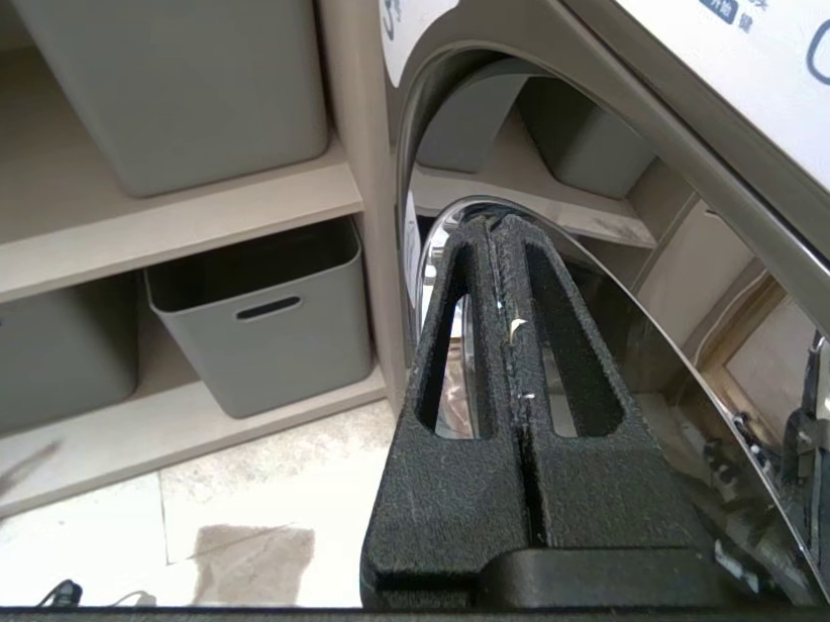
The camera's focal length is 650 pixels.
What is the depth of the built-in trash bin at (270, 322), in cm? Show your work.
Real size: about 23.9 cm
Endpoints: (180, 346), (364, 298)
Apparent size = sqrt((364 - 180)^2 + (346 - 298)^2) = 190 px
Depth = focal length * real size / apparent size = 650 * 23.9 / 190 = 81.8 cm
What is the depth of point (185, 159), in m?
0.696
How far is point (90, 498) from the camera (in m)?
0.958
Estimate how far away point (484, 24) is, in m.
0.245
